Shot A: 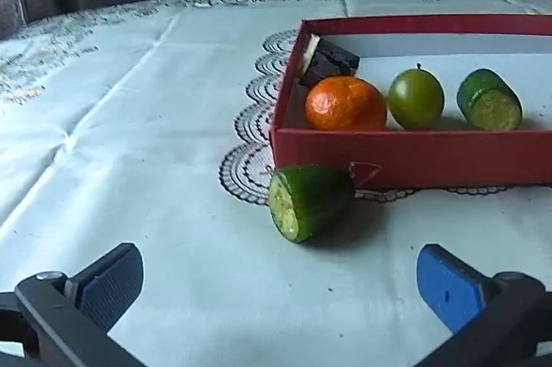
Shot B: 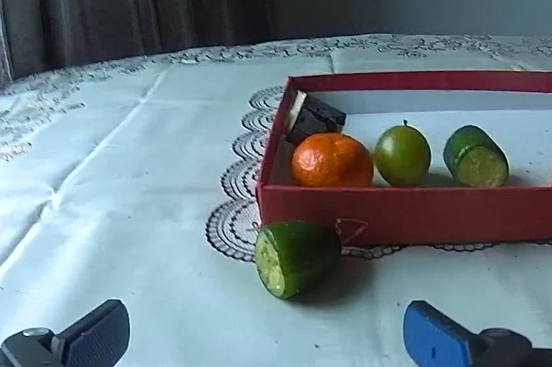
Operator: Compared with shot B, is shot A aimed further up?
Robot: No
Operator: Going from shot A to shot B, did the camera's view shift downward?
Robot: No
